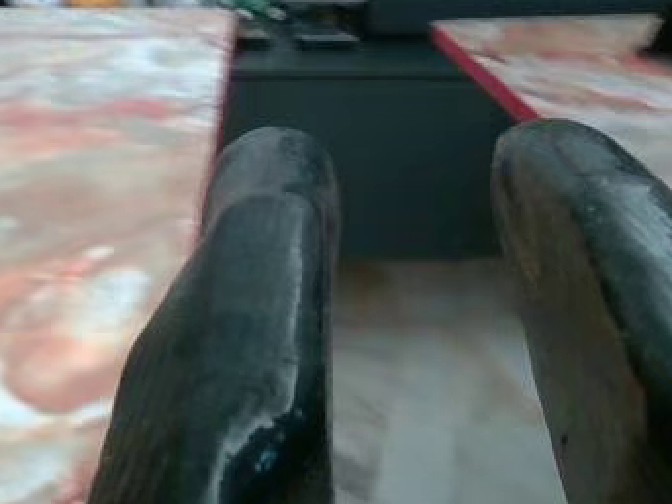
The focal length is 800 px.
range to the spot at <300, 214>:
8 cm.
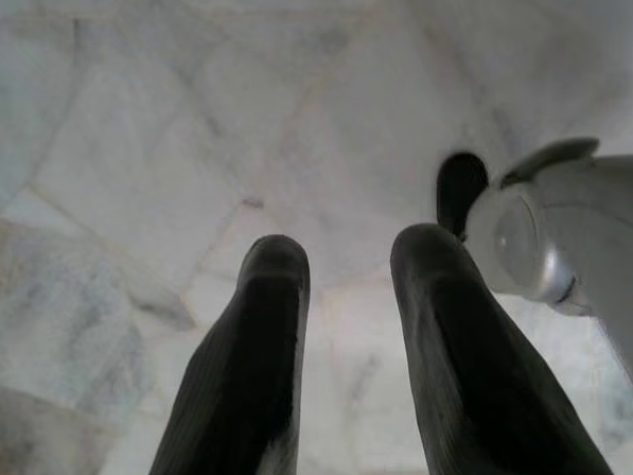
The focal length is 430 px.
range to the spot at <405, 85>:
59 cm.
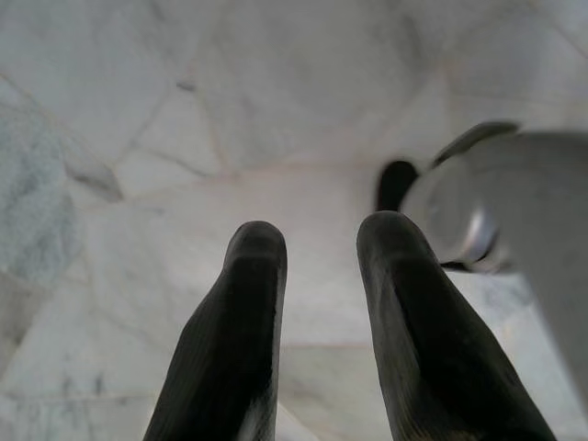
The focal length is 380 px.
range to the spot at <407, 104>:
58 cm.
